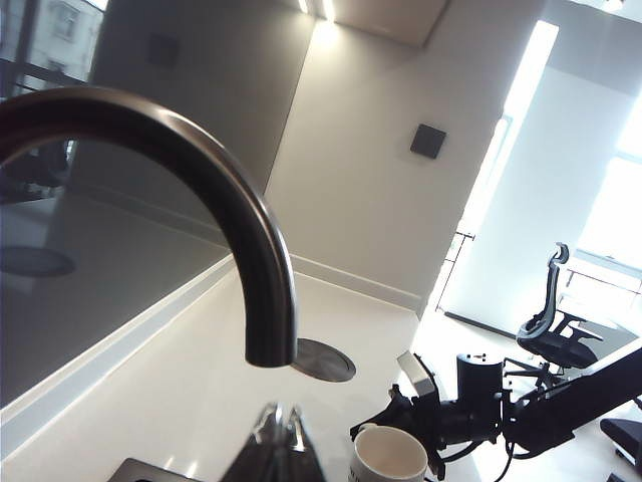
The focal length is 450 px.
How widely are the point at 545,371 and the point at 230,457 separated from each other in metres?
3.073

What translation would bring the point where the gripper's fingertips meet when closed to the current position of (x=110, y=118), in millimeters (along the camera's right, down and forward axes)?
(-79, -88, 91)

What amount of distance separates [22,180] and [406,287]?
45.76 inches

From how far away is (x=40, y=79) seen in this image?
402 millimetres

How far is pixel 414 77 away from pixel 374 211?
40.0 cm

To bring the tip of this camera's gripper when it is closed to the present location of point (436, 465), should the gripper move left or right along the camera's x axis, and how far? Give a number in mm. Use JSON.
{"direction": "right", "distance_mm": 148}

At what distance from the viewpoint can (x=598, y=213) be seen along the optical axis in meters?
3.590

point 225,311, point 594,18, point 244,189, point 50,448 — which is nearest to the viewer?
point 244,189

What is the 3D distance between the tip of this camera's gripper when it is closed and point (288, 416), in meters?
0.648

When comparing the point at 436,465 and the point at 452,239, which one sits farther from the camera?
the point at 452,239

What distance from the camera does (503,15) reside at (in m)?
1.258

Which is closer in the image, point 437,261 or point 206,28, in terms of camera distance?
point 206,28

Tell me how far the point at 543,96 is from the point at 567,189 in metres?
0.720

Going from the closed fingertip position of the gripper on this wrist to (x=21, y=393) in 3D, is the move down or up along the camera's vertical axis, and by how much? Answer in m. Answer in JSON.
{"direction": "down", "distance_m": 0.125}

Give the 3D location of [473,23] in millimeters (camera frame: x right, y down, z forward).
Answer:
(400, -605, 1268)

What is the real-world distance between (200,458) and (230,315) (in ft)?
1.473

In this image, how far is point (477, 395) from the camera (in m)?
0.614

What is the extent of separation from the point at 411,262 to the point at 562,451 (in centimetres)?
176.6

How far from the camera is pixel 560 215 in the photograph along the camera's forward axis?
353.8 centimetres

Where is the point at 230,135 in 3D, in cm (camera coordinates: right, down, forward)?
(-20.0, -21.5, 91.7)

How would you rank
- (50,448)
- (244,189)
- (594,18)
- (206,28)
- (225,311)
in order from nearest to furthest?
(244,189), (50,448), (206,28), (225,311), (594,18)

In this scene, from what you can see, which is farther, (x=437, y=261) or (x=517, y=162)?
(x=517, y=162)

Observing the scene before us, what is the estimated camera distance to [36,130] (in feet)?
0.629

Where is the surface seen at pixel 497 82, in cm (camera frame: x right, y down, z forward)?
(47.5, -45.1, 129.6)

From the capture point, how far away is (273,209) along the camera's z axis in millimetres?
1410

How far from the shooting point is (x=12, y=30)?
35.8cm

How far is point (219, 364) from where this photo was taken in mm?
792
